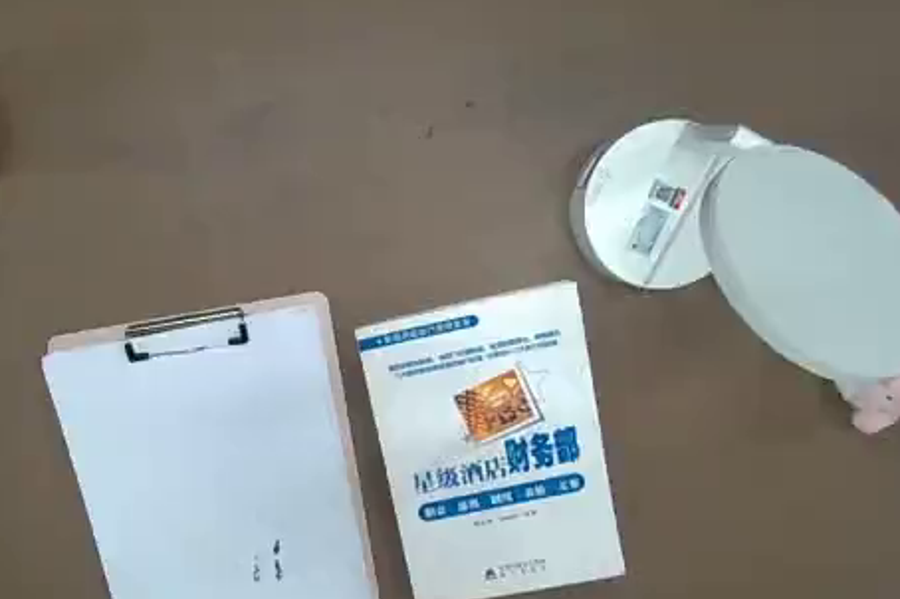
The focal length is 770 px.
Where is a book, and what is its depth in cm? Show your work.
Position in the image: (482, 387)
Opposite edges: (464, 303), (522, 591)
Size in the image = sqrt((522 - 464)^2 + (591 - 303)^2) = 294 px
True size ≈ 24.1 cm
Depth = focal length * true size / size in the image = 770 * 24.1 / 294 = 63.1 cm
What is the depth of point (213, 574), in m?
0.635
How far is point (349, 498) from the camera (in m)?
0.617
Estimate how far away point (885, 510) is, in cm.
62.1
